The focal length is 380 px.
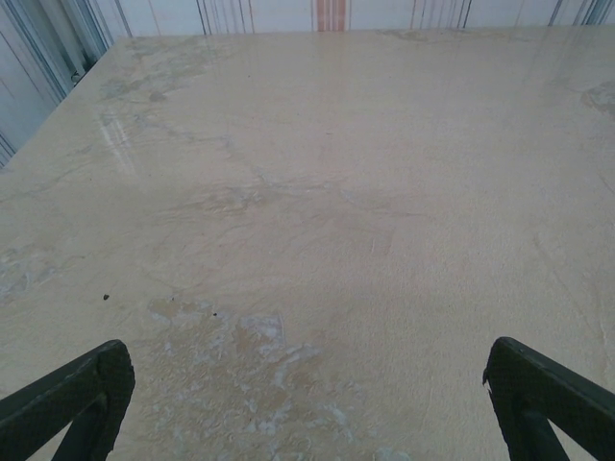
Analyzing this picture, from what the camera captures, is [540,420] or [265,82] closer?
[540,420]

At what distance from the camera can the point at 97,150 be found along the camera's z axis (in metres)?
0.290

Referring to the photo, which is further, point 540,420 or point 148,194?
point 148,194

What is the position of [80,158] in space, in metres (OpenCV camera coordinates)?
(-0.171, -0.053, 0.285)

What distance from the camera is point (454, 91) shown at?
0.316 metres

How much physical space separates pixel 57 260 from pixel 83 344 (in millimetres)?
64

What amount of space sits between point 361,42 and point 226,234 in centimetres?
27.2

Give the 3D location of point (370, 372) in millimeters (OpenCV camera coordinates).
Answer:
(30, 65, 169)

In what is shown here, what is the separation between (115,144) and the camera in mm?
294

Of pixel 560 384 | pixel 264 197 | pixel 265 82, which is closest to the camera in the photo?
pixel 560 384

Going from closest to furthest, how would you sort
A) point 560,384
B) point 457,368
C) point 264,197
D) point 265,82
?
1. point 560,384
2. point 457,368
3. point 264,197
4. point 265,82

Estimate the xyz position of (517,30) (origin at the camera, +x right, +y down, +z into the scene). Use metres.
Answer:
(0.221, -0.205, 0.383)

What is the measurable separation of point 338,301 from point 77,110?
0.294 meters

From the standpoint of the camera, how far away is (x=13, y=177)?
274mm

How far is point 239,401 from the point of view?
0.164 m

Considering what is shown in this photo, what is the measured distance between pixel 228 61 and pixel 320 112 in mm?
133

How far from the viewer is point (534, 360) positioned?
0.256 feet

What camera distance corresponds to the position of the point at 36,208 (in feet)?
0.823

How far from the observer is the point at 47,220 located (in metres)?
0.243

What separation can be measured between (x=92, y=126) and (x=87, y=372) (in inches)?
11.46

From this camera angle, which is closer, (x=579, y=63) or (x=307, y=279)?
(x=307, y=279)

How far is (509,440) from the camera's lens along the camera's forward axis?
0.085 meters

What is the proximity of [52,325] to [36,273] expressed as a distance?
0.135 feet
